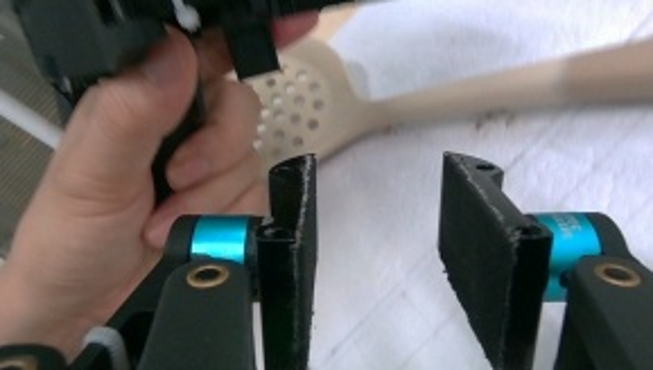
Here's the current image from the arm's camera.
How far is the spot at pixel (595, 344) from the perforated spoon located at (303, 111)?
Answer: 22 centimetres
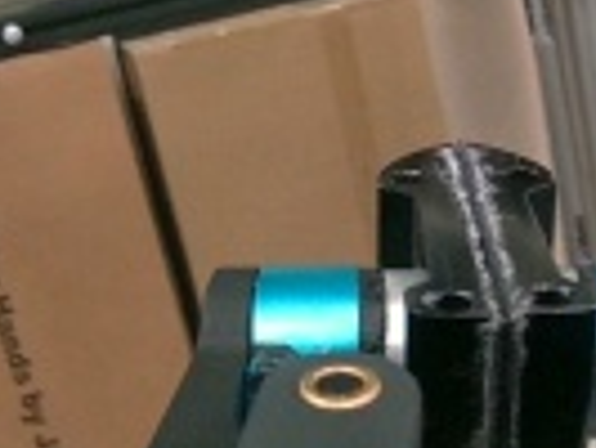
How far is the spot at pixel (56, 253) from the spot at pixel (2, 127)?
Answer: 24 centimetres
